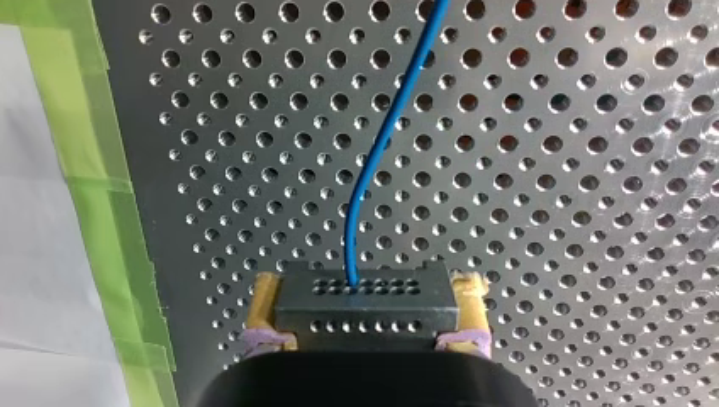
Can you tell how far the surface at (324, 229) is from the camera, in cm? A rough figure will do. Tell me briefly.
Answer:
I'd estimate 28cm.
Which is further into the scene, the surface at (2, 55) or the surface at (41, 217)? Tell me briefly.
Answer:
The surface at (41, 217) is more distant.
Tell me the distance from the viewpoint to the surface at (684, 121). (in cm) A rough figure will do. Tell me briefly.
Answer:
It's 23cm away.
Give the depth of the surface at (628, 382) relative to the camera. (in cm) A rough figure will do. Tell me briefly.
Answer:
About 31cm.
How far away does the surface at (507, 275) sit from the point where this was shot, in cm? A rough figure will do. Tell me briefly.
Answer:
Around 28cm.
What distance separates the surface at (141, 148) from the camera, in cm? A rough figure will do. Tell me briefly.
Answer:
Estimated at 27cm.
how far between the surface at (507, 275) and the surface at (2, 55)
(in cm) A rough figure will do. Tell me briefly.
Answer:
It comes to 29cm.
